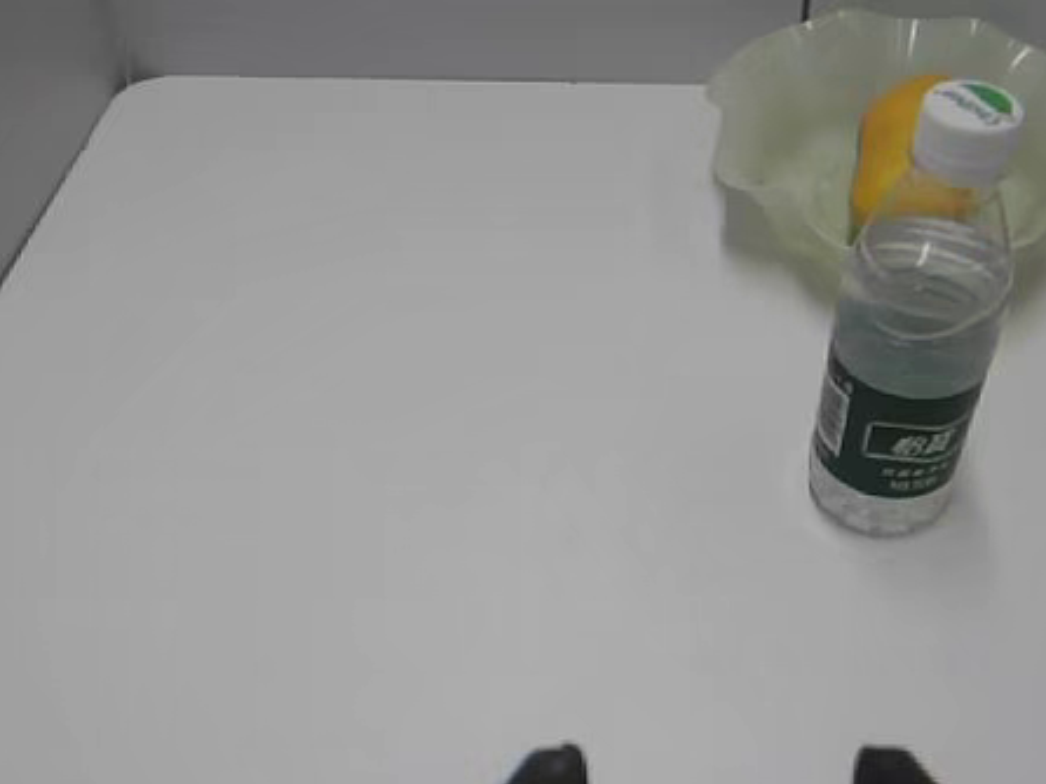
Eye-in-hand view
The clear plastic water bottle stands 6.6 inches high.
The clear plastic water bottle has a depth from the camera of 14.6 inches.
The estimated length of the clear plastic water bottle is 6.6 inches.
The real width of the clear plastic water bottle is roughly 2.1 inches.
